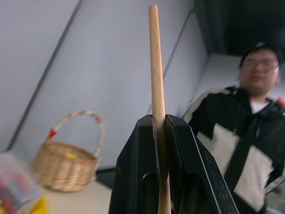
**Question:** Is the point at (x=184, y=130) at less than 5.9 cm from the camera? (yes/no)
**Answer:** No.

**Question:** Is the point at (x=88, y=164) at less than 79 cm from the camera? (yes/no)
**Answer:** Yes.

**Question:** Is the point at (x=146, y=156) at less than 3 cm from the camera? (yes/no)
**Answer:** No.

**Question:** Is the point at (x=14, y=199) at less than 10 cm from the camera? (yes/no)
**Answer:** No.

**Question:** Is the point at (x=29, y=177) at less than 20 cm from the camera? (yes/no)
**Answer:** No.

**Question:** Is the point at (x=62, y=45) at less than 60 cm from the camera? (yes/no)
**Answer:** No.

